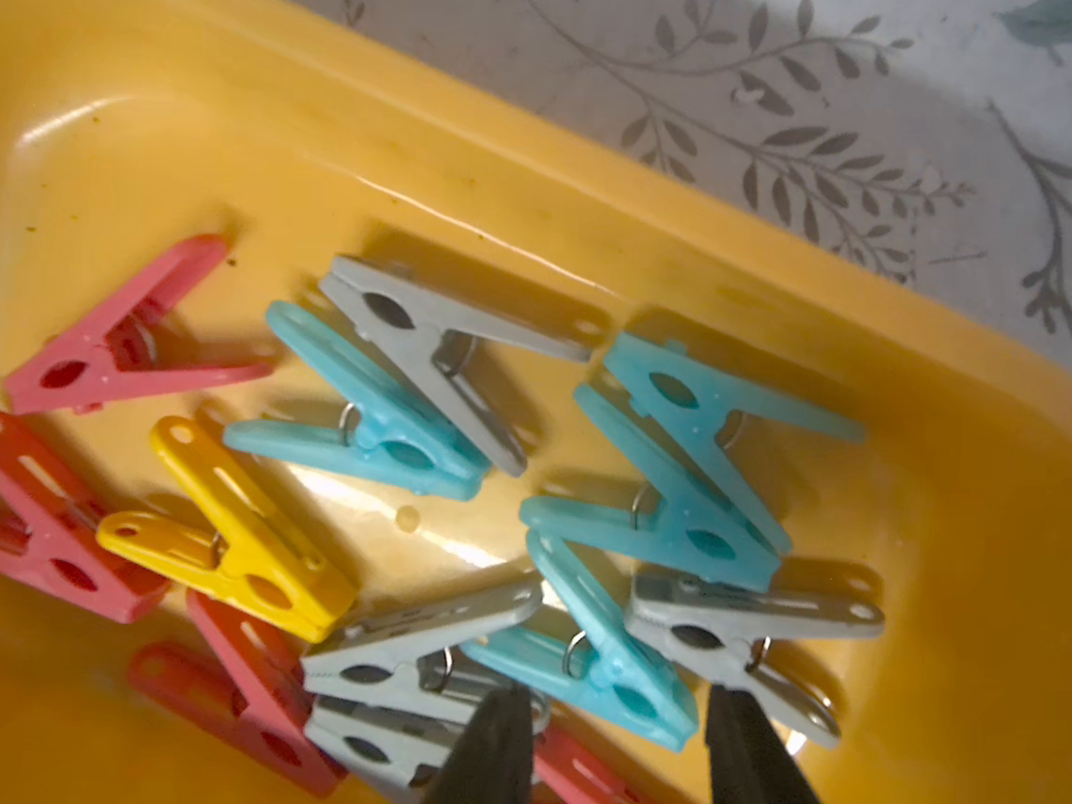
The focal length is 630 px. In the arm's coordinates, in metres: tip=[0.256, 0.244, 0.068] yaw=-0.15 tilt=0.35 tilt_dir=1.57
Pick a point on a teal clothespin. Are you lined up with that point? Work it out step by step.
Teal clothespin: pixel (601, 668)
Spot straight below the gripper: (630, 588)
Offset right in the picture ≈ -0.007 m
Offset up in the picture ≈ -0.017 m
Picture right, in the arm's axes = (cos(yaw), sin(yaw)) = (cos(-0.15), sin(-0.15)) = (0.989, -0.149)
Picture up, in the arm's axes = (-sin(yaw), cos(yaw)) = (0.149, 0.989)
Move = offset right × picture right + offset up × picture up = -0.007 × (0.989, -0.149) + (-0.017) × (0.149, 0.989) = (-0.009, -0.016) m
Target = tip + move = (0.256, 0.244) + (-0.009, -0.016) = (0.247, 0.228) m
Distance to move = √((-0.009)² + (-0.016)²) = 0.018 m
Lined up (within 0.02 m)? 0.018 < 0.02, so yes
